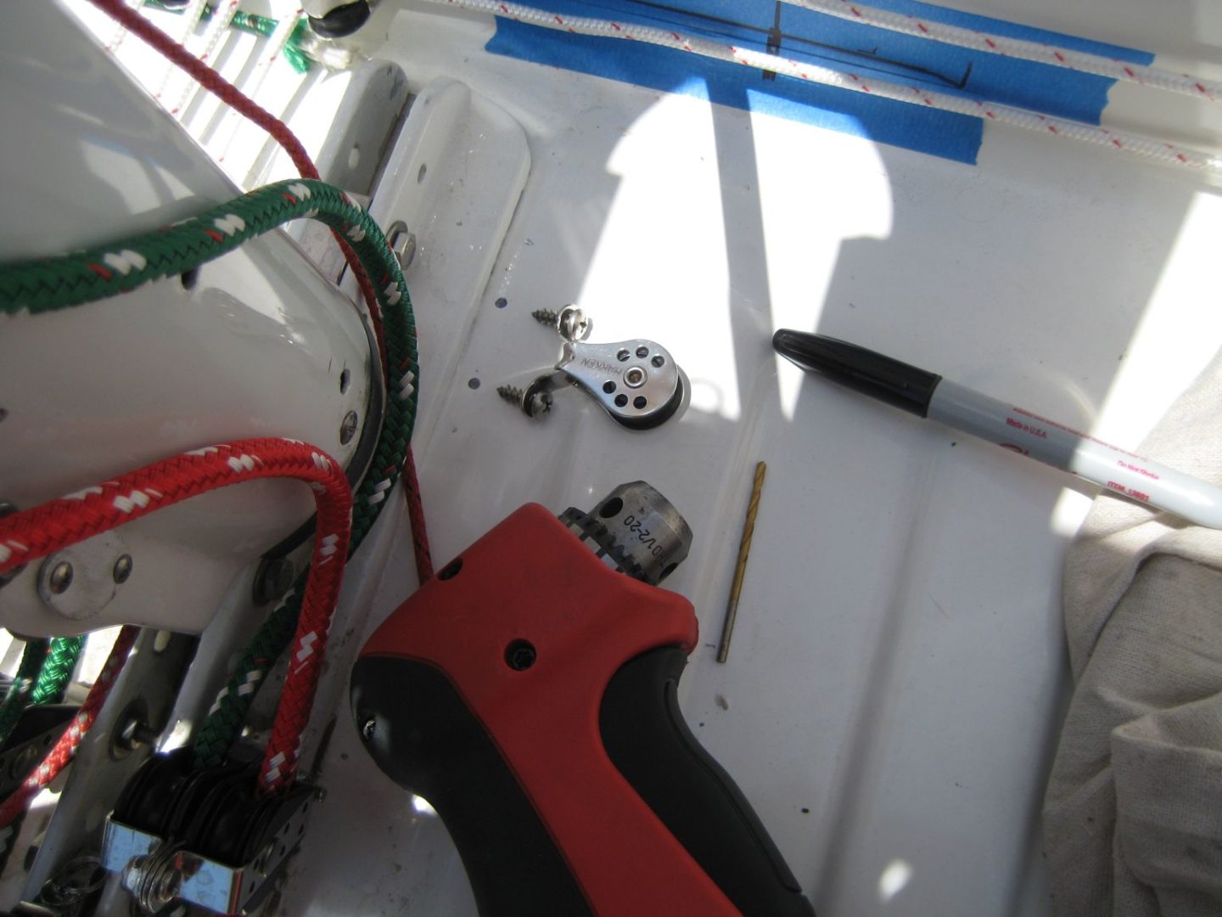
the marker cap measured width: 1.3 cm.
the marker cap length estimate: 5.6 cm.
depth of the marker cap: 38.7 cm.
